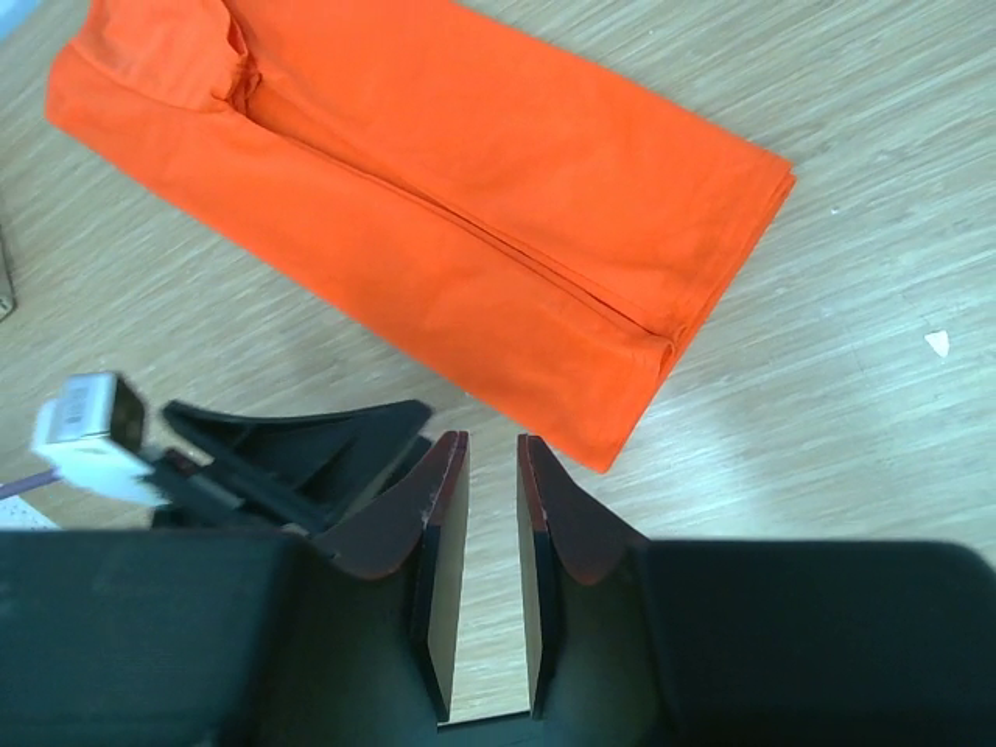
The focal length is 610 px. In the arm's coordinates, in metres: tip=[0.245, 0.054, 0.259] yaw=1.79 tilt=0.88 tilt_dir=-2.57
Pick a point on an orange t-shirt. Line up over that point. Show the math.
Orange t-shirt: at (531, 221)
Spot straight below the gripper: (646, 380)
Error right in the image ≈ -0.076 m
Error up in the image ≈ 0.099 m
Image right, in the arm's axes = (cos(yaw), sin(yaw)) = (cos(1.79), sin(1.79)) = (-0.217, 0.976)
Image up, in the arm's axes = (-sin(yaw), cos(yaw)) = (-0.976, -0.217)
Move = error right · image right + error up · image up = -0.076 · (-0.217, 0.976) + 0.099 · (-0.976, -0.217) = (-0.080, -0.096) m
Goal = tip + move = (0.245, 0.054) + (-0.080, -0.096) = (0.165, -0.042) m
Distance to move = √((-0.080)² + (-0.096)²) = 0.125 m
Lined up before the move (within 0.02 m)? 0.125 ≥ 0.02, so no
